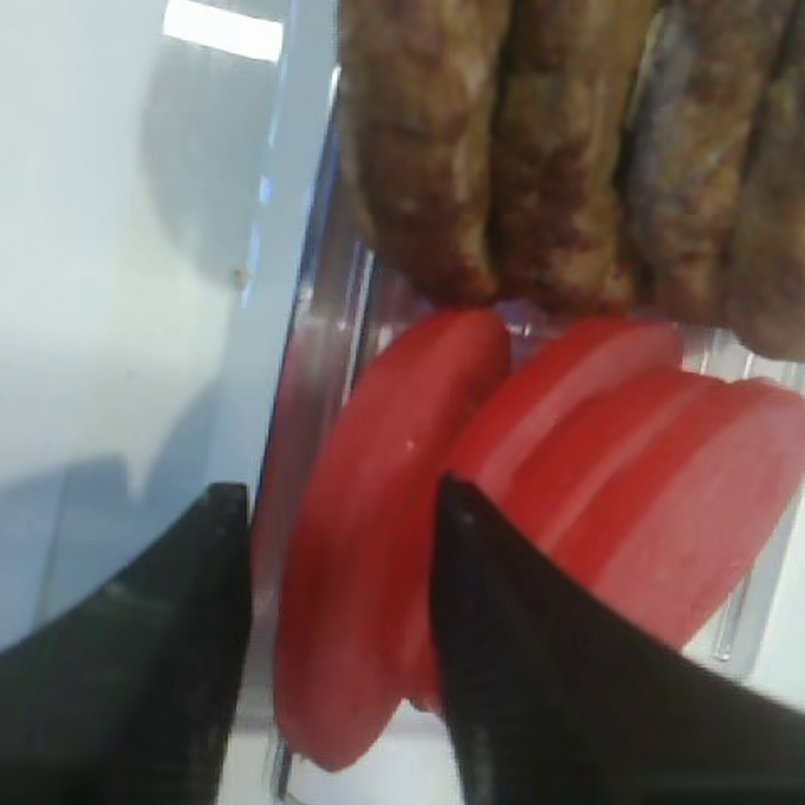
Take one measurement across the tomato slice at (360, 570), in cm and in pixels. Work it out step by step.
Actual size ≈ 7.0 cm
Edges: (301, 751), (446, 313)
Apparent size = sqrt((446 - 301)^2 + (751 - 313)^2) = 461 px
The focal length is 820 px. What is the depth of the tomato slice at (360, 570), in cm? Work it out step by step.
Distance from the camera = focal length * actual size / apparent size = 820 * 7.0 / 461 = 12.5 cm
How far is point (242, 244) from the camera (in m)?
0.162
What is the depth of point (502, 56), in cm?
11.1
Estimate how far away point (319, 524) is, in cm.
11.8
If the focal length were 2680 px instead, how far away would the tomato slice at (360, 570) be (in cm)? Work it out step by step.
Distance from the camera = focal length * actual size / apparent size = 2680 * 7.0 / 461 = 40.7 cm
